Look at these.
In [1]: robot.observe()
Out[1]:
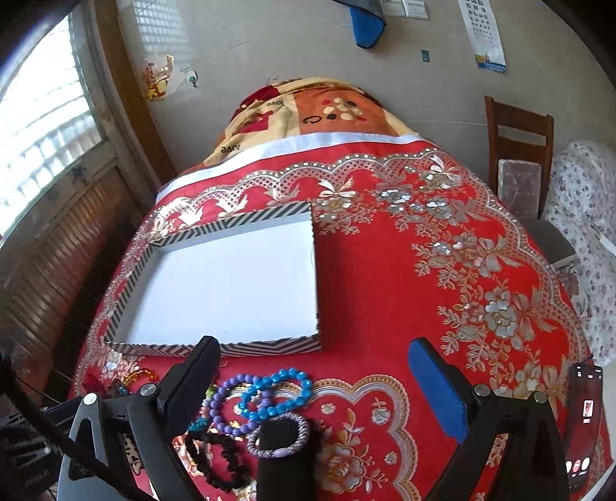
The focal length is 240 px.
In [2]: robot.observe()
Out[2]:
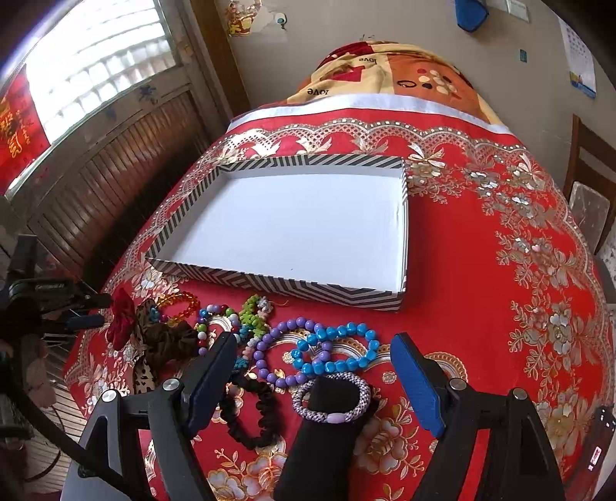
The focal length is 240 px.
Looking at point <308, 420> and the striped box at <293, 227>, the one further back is the striped box at <293, 227>.
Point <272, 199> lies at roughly 34.4 cm from the camera.
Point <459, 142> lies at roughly 33.5 cm from the camera.
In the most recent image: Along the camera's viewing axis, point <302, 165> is 35.4 cm out.
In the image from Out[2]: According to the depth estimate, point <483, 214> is 25.5 cm from the camera.
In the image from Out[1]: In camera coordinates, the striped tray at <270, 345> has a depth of 21.5 cm.
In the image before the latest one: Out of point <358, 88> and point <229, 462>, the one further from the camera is point <358, 88>.
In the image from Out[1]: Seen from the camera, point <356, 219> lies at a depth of 36.0 cm.
